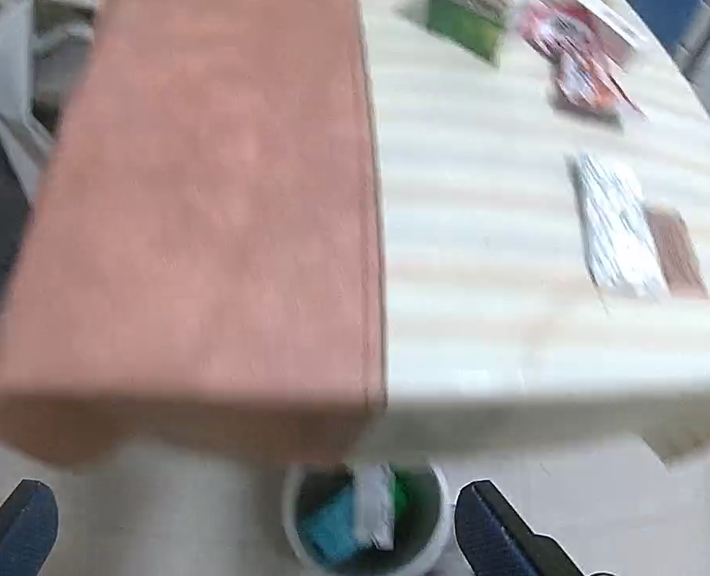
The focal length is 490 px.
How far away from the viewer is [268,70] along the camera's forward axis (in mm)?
396

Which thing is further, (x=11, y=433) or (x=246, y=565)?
(x=246, y=565)

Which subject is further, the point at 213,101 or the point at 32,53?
the point at 32,53

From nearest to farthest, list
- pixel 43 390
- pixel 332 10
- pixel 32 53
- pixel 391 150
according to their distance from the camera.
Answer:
pixel 43 390
pixel 391 150
pixel 332 10
pixel 32 53

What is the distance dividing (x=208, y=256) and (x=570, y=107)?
364 millimetres

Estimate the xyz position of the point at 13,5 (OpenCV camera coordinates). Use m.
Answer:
(-0.713, -0.684, 0.755)

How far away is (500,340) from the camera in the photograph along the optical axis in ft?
0.945

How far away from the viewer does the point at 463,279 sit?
12.04 inches

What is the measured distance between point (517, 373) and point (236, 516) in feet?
2.473

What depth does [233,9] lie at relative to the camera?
45.0cm

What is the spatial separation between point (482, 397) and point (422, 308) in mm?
64

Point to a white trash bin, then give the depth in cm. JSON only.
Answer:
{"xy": [366, 528], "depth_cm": 65.5}

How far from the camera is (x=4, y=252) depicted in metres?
1.003

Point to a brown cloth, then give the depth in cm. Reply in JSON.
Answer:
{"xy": [210, 184], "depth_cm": 32.9}

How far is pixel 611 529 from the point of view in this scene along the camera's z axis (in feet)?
2.899

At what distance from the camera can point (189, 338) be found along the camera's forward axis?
27.3 cm

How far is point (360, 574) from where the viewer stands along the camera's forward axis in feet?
2.086

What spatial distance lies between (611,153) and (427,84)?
178 millimetres

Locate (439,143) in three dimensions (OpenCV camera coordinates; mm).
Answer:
(69, -113, 363)
